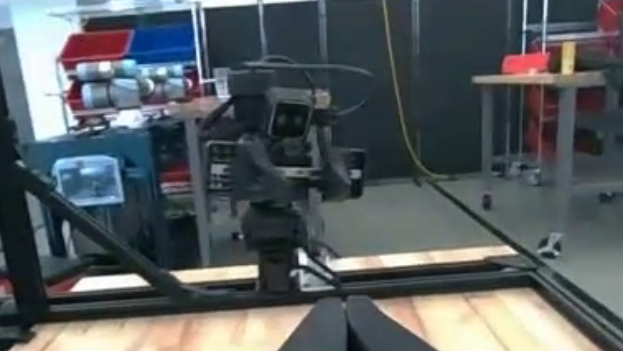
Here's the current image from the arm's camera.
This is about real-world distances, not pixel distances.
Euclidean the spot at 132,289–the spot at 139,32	3.08 m
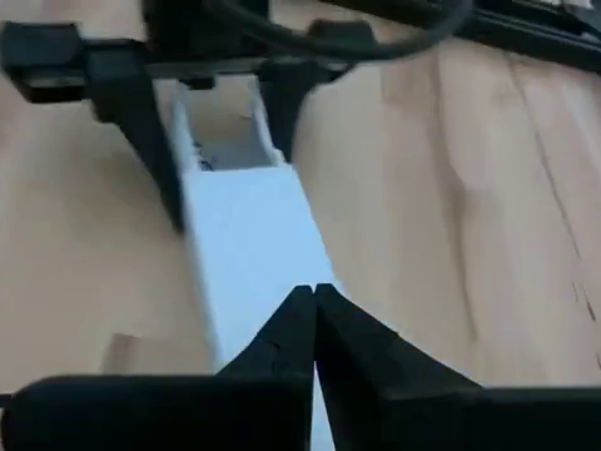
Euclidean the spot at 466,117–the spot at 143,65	0.26 m
